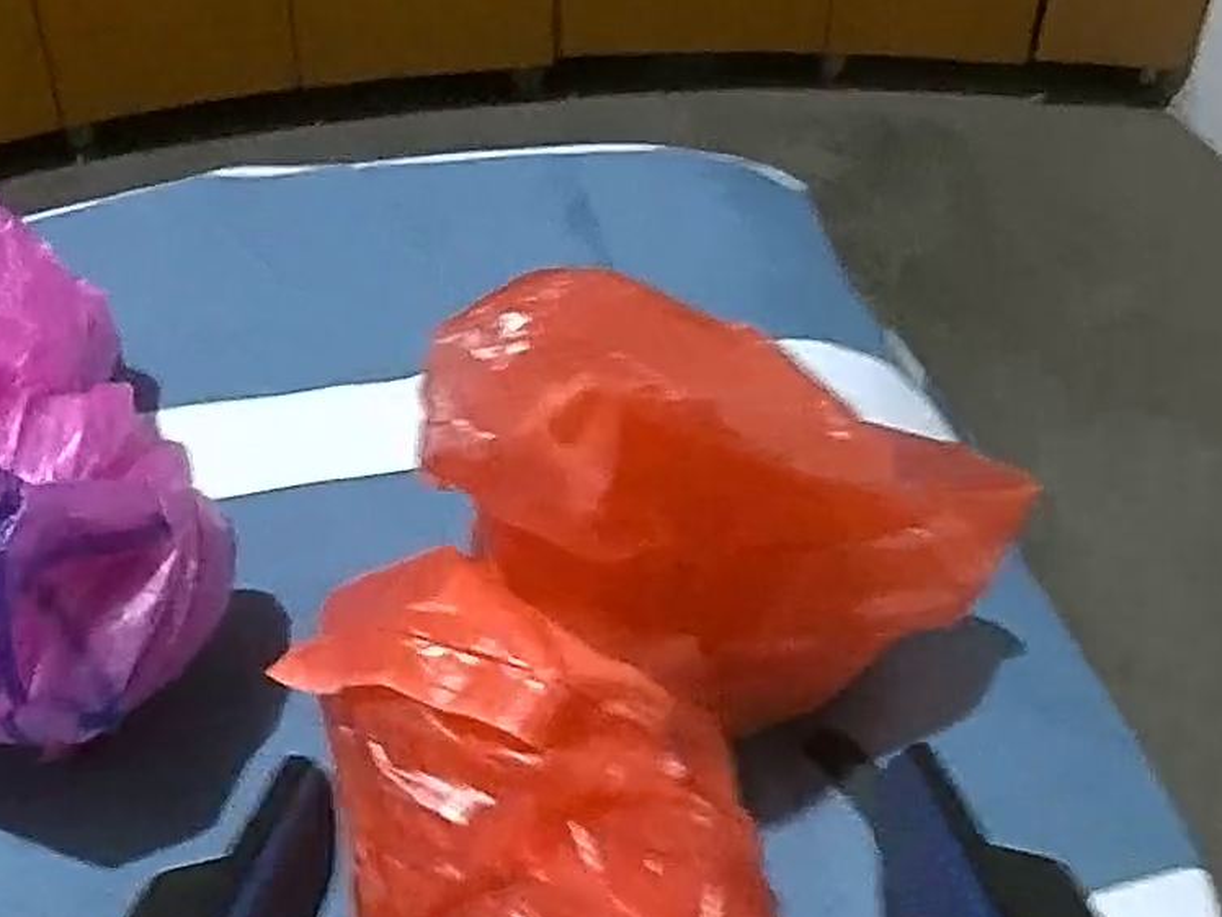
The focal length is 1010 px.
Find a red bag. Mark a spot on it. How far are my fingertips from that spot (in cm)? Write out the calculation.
Where the fingertips would meet: pixel (623, 790), depth ~ 12.9 cm
Red bag: pixel (680, 499), depth ~ 10.4 cm
Forward = object depth - fingertip depth = 10.4 - 12.9 = -2.5 cm
Right of the fingertips ~ 0.6 cm
Down from the fingertips ~ -3.8 cm
Total distance = sqrt(forward**2 + right**2 + down**2) = sqrt((-2.5)**2 + 0.6**2 + (-3.8)**2) = 4.6 cm
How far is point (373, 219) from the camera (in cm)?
25.6
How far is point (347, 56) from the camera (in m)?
1.299
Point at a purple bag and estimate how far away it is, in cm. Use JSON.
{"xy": [18, 564], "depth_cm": 11.4}
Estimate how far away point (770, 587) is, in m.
0.115
